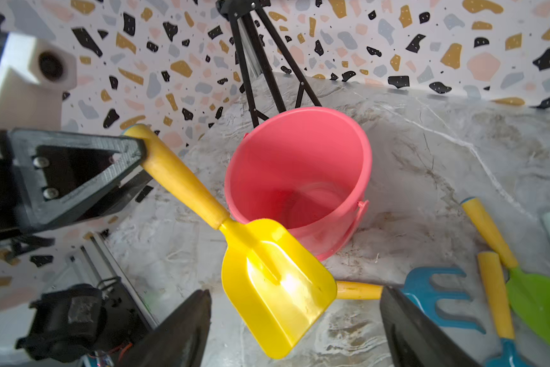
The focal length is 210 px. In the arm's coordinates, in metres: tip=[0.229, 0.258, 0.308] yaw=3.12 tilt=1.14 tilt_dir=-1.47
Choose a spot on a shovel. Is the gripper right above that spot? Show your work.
Shovel: pixel (279, 286)
Spot straight below the gripper: (347, 339)
Error right in the picture ≈ -0.031 m
Error up in the picture ≈ 0.020 m
Picture right, in the arm's axes = (cos(yaw), sin(yaw)) = (cos(3.12), sin(3.12)) = (-1.000, 0.022)
Picture up, in the arm's axes = (-sin(yaw), cos(yaw)) = (-0.022, -1.000)
Move = error right × picture right + error up × picture up = -0.031 × (-1.000, 0.022) + 0.020 × (-0.022, -1.000) = (0.031, -0.021) m
New position = tip + move = (0.229, 0.258) + (0.031, -0.021) = (0.260, 0.237) m
Length of the move = √(0.031² + (-0.021)²) = 0.037 m
Lined up (within 0.02 m)? 0.037 ≥ 0.02, so no
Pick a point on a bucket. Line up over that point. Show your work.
Bucket: pixel (300, 164)
Spot straight below the gripper: (347, 339)
Error right in the picture ≈ -0.052 m
Error up in the picture ≈ 0.265 m
Picture right, in the arm's axes = (cos(yaw), sin(yaw)) = (cos(3.12), sin(3.12)) = (-1.000, 0.022)
Picture up, in the arm's axes = (-sin(yaw), cos(yaw)) = (-0.022, -1.000)
Move = error right × picture right + error up × picture up = -0.052 × (-1.000, 0.022) + 0.265 × (-0.022, -1.000) = (0.046, -0.266) m
New position = tip + move = (0.229, 0.258) + (0.046, -0.266) = (0.275, -0.008) m
Length of the move = √(0.046² + (-0.266)²) = 0.270 m
Already lined up (within 0.02 m)? 0.270 ≥ 0.02, so no
